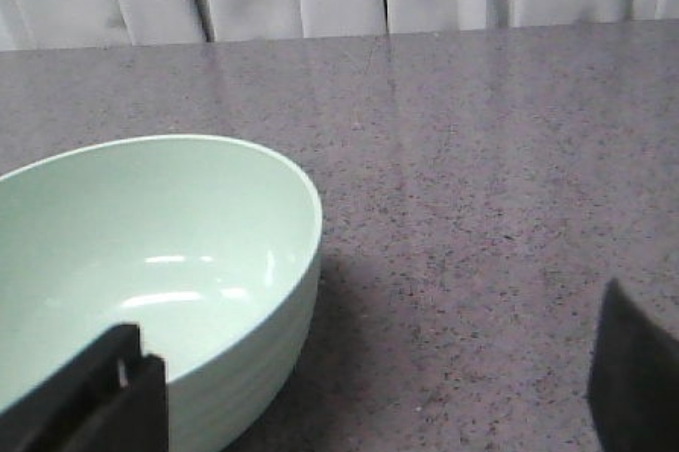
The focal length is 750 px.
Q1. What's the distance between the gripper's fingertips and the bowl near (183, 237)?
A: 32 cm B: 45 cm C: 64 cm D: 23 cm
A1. A

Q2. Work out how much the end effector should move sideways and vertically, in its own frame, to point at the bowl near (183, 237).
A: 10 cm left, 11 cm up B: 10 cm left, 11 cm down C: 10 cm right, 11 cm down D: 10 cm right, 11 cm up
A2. B

